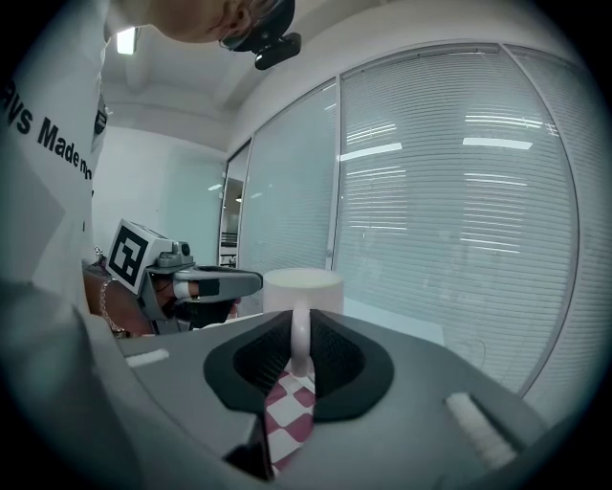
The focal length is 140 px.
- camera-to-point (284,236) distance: 96.1 centimeters.
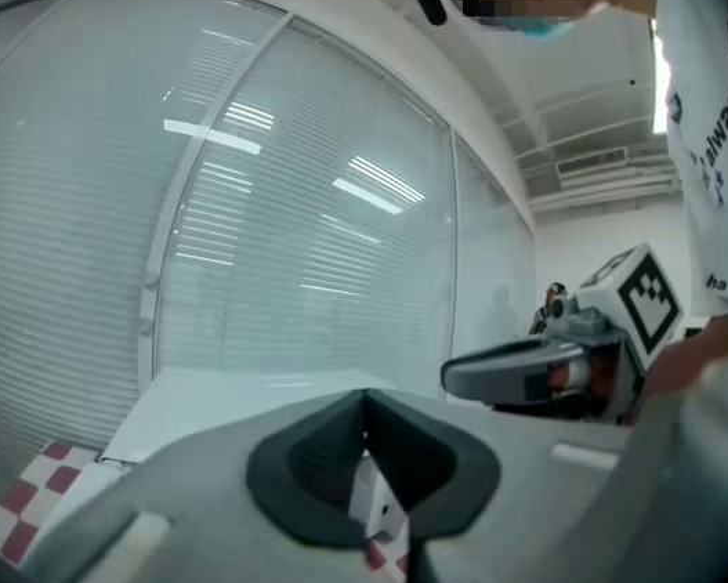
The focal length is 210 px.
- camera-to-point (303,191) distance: 53.1 centimeters.
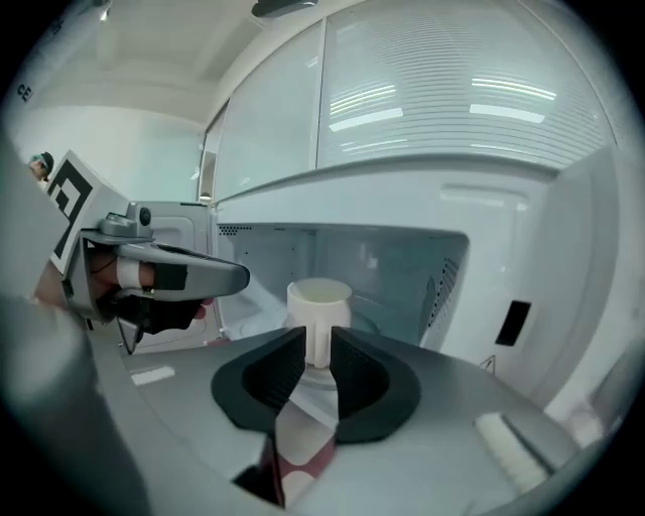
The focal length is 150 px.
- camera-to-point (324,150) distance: 41.7 centimeters.
